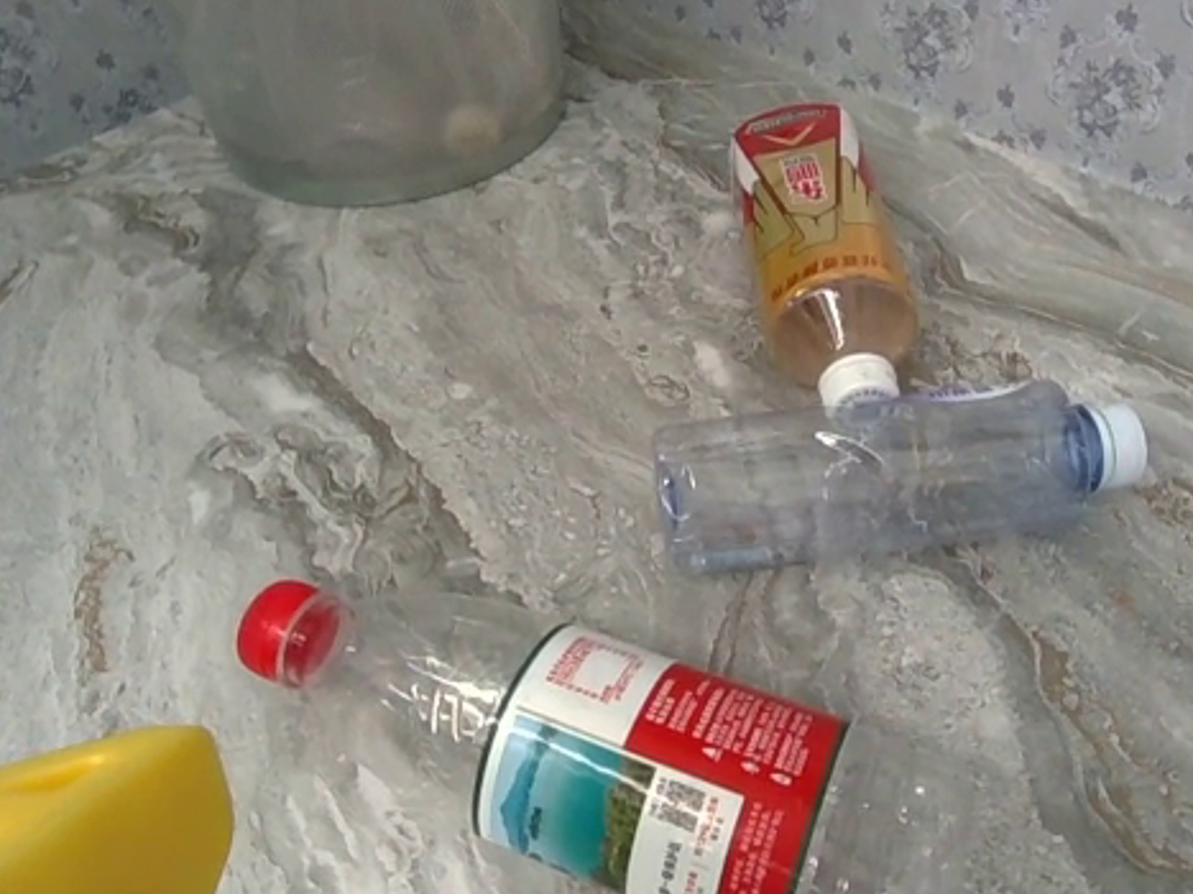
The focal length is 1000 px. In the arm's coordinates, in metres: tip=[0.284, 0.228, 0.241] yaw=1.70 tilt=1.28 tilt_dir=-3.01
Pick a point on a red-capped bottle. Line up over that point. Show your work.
Red-capped bottle: at (652, 782)
Going straight down, the gripper lands: below the image
Gap right in the image ≈ -0.018 m
Gap up in the image ≈ 0.079 m
Image right, in the arm's axes = (cos(yaw), sin(yaw)) = (cos(1.70), sin(1.70)) = (-0.129, 0.992)
Image up, in the arm's axes = (-sin(yaw), cos(yaw)) = (-0.992, -0.129)
Move = gap right × image right + gap up × image up = -0.018 × (-0.129, 0.992) + 0.079 × (-0.992, -0.129) = (-0.076, -0.028) m
Goal = tip + move = (0.284, 0.228) + (-0.076, -0.028) = (0.208, 0.200) m
Distance to move = √((-0.076)² + (-0.028)²) = 0.081 m
Lined up before the move (within 0.02 m)? 0.081 ≥ 0.02, so no
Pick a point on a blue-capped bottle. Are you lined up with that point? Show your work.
Blue-capped bottle: at (882, 484)
Going straight down, the gripper lands: below the image
Gap right in the image ≈ 0.059 m
Gap up in the image ≈ 0.194 m
Image right, in the arm's axes = (cos(yaw), sin(yaw)) = (cos(1.70), sin(1.70)) = (-0.129, 0.992)
Image up, in the arm's axes = (-sin(yaw), cos(yaw)) = (-0.992, -0.129)
Move = gap right × image right + gap up × image up = 0.059 × (-0.129, 0.992) + 0.194 × (-0.992, -0.129) = (-0.200, 0.034) m
Goal = tip + move = (0.284, 0.228) + (-0.200, 0.034) = (0.084, 0.262) m
Distance to move = √((-0.200)² + 0.034²) = 0.203 m
Lined up (within 0.02 m)? 0.203 ≥ 0.02, so no
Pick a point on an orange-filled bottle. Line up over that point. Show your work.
Orange-filled bottle: at (821, 249)
Going straight down, the gripper lands: below the image
Gap right in the image ≈ 0.046 m
Gap up in the image ≈ 0.300 m
Image right, in the arm's axes = (cos(yaw), sin(yaw)) = (cos(1.70), sin(1.70)) = (-0.129, 0.992)
Image up, in the arm's axes = (-sin(yaw), cos(yaw)) = (-0.992, -0.129)
Move = gap right × image right + gap up × image up = 0.046 × (-0.129, 0.992) + 0.300 × (-0.992, -0.129) = (-0.304, 0.007) m
Goal = tip + move = (0.284, 0.228) + (-0.304, 0.007) = (-0.020, 0.235) m
Distance to move = √((-0.304)² + 0.007²) = 0.304 m
Lined up before the move (within 0.02 m)? 0.304 ≥ 0.02, so no
